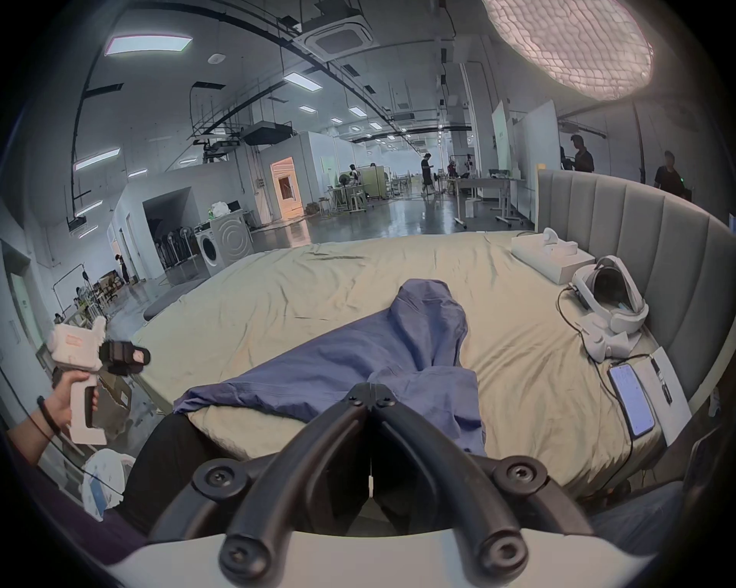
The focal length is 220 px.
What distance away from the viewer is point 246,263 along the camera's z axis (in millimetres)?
1287

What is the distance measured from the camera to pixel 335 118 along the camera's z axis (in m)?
5.775

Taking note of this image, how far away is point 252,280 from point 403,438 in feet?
3.445

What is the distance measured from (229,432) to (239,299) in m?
0.603

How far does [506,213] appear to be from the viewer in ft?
10.488

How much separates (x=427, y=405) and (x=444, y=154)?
7635 millimetres

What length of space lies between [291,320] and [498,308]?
0.550 m

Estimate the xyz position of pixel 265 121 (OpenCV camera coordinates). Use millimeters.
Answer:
(-3123, -5273, 4796)

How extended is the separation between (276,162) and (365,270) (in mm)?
7570

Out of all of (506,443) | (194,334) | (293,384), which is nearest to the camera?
(506,443)

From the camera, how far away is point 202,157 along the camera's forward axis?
16.341 feet

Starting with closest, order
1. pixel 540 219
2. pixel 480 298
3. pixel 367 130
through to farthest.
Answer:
pixel 480 298, pixel 540 219, pixel 367 130

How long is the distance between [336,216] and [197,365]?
566.5cm

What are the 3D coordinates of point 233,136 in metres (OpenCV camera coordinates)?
(-4.373, -5.147, 4.984)

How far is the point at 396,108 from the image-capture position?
5550 mm

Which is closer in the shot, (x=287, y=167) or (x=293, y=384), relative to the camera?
(x=293, y=384)

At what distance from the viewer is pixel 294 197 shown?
6.773m

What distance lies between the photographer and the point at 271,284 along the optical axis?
851 millimetres

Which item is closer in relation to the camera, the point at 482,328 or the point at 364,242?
the point at 482,328

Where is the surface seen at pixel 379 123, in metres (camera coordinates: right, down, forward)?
(0.395, -5.748, 5.880)

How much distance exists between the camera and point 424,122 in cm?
561.5

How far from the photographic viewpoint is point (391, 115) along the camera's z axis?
226.35 inches

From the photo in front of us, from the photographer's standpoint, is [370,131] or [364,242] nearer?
[364,242]
